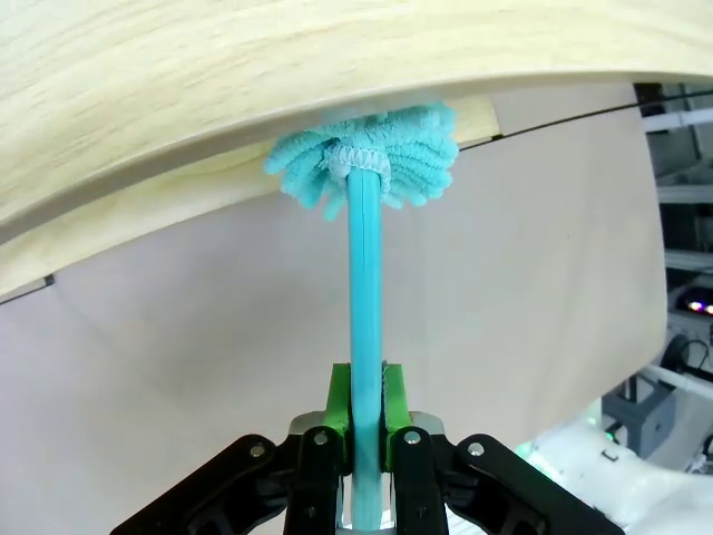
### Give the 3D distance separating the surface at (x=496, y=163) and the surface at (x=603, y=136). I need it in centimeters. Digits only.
20.3

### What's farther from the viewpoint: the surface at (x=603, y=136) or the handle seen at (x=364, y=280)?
surface at (x=603, y=136)

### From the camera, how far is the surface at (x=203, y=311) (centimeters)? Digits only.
37.4

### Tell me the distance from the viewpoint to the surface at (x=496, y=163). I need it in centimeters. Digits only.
43.6

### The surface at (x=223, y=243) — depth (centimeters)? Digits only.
37.1

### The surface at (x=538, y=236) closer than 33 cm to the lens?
no

